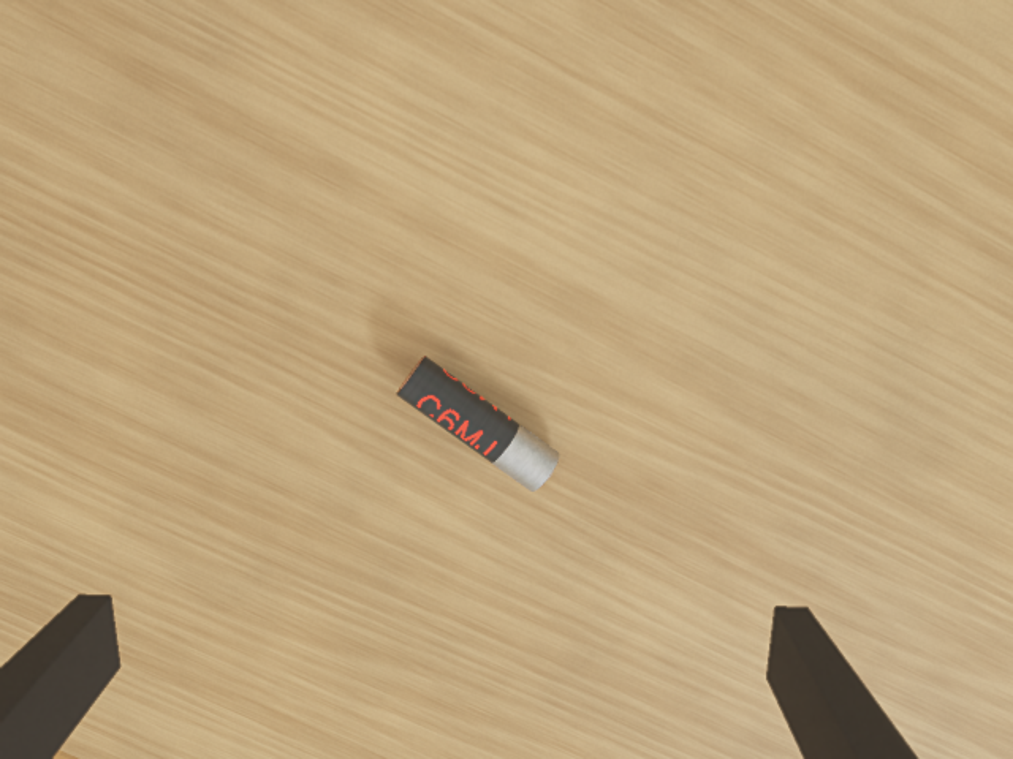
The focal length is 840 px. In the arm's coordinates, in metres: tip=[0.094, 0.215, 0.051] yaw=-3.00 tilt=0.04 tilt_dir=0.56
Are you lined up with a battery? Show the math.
Battery: at (478, 424)
Where the gripper would land: (490, 391)
Error right in the image ≈ -0.003 m
Error up in the image ≈ -0.005 m
Image right, in the arm's axes = (cos(yaw), sin(yaw)) = (cos(-3.00), sin(-3.00)) = (-0.990, -0.141)
Image up, in the arm's axes = (-sin(yaw), cos(yaw)) = (0.141, -0.990)
Move = error right × image right + error up × image up = -0.003 × (-0.990, -0.141) + (-0.005) × (0.141, -0.990) = (0.002, 0.005) m
Target = tip + move = (0.094, 0.215) + (0.002, 0.005) = (0.096, 0.220) m
Length of the move = √(0.002² + 0.005²) = 0.005 m
Lined up (within 0.02 m)? 0.005 < 0.02, so yes
